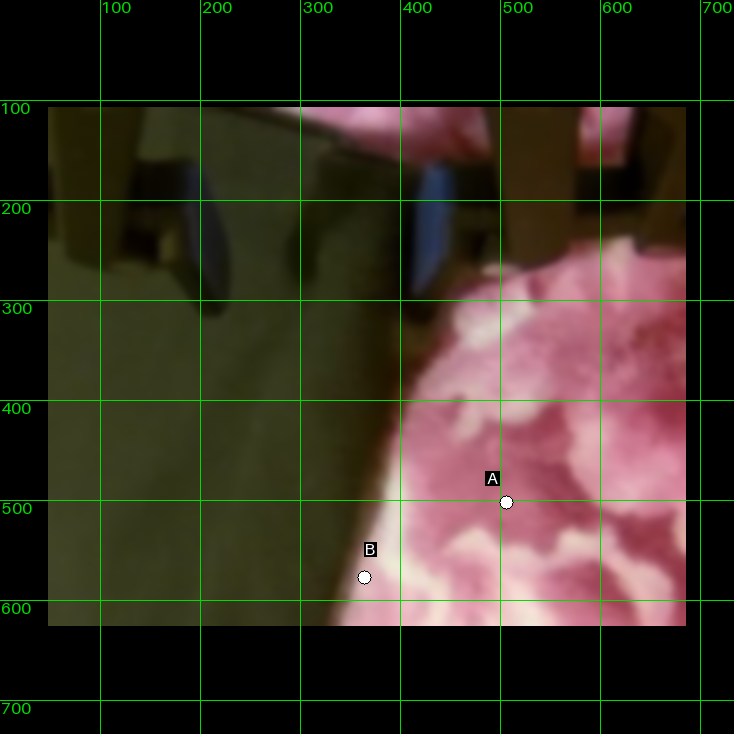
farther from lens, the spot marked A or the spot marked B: The spot marked B.
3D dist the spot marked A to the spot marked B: 4.6 cm.
